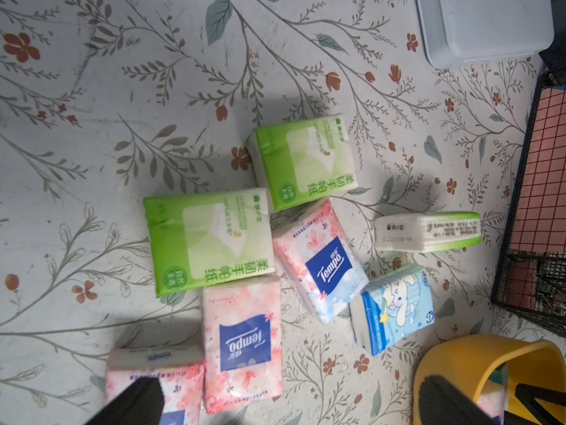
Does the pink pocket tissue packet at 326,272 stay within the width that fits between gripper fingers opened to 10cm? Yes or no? Yes
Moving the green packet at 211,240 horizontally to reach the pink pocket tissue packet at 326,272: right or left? right
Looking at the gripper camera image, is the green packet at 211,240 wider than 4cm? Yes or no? Yes
